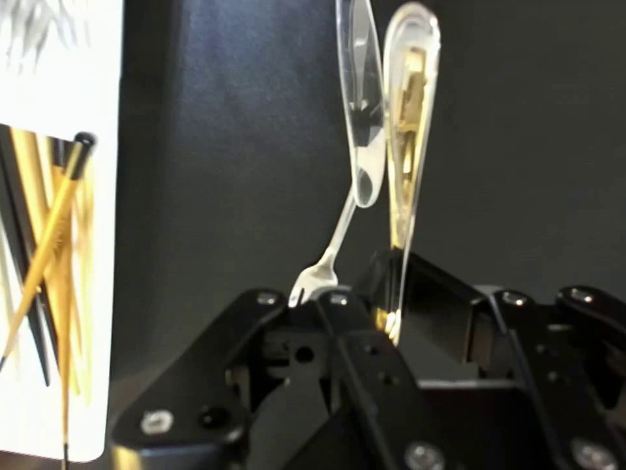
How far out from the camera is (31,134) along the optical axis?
22.3cm

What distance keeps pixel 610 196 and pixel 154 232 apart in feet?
0.79

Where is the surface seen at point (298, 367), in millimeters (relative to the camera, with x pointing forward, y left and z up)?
(118, 4, -33)

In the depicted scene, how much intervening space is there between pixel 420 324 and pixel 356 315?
3.4 centimetres

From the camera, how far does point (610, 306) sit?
119mm

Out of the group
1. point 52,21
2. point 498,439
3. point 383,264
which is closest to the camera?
point 498,439

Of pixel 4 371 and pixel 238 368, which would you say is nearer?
pixel 238 368

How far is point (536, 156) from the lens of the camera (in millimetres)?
234

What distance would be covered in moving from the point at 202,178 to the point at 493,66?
0.15m

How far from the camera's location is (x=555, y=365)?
9.0 cm

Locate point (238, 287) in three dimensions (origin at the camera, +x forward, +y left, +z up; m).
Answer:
(0.281, 0.044, -0.031)

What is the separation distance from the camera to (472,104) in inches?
8.78

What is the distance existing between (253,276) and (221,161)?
0.07 m

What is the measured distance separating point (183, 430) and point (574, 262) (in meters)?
0.25

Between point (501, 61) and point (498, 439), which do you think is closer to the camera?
point (498, 439)

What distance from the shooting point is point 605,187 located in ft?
0.79

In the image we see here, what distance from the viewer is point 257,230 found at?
26.2cm

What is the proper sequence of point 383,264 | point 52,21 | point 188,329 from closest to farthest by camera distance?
point 383,264 < point 52,21 < point 188,329

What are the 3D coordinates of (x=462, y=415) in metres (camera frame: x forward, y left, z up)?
(0.088, -0.028, -0.033)

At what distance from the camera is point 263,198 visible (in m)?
0.25

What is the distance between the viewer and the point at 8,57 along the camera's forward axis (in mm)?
206

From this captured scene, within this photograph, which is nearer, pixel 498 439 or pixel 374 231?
pixel 498 439

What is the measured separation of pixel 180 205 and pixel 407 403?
20.0cm
